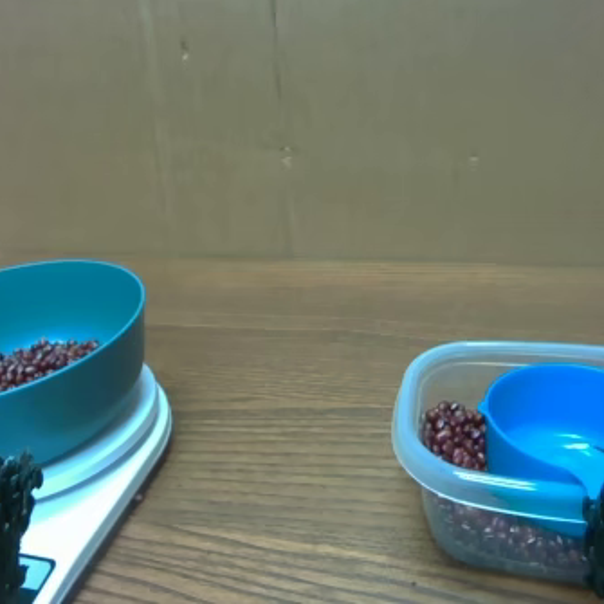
For pointing at the scale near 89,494, the required shift in the wrist image is down.
The camera is separated from the bowl near 67,298 by 42 centimetres.
To center on the scale, the arm must translate left.
For the fingertips to be even with the blue scoop near 565,411, the arm must advance 19 centimetres.
